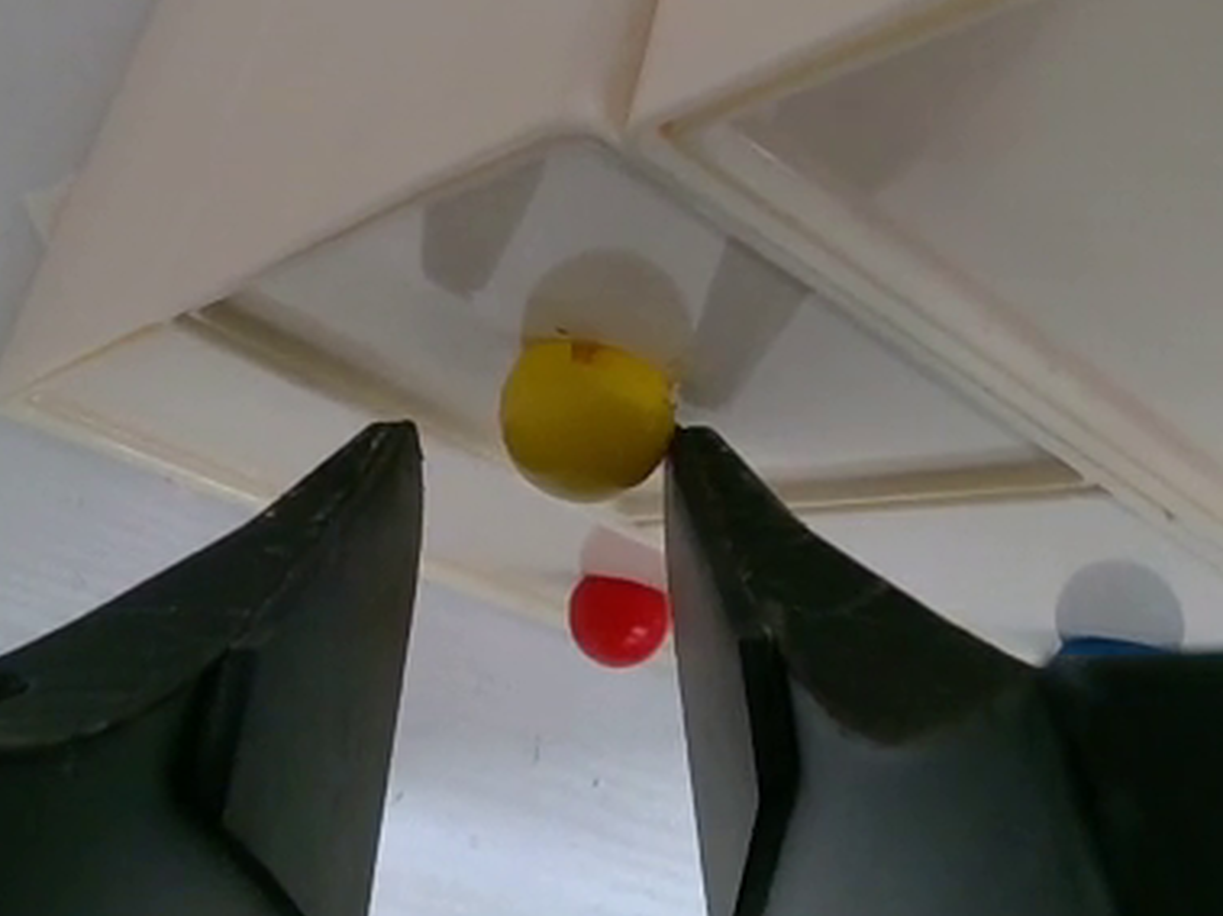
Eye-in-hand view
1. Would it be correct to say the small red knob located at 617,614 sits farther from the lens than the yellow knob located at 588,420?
Yes
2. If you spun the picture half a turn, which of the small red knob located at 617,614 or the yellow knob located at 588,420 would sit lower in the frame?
The yellow knob
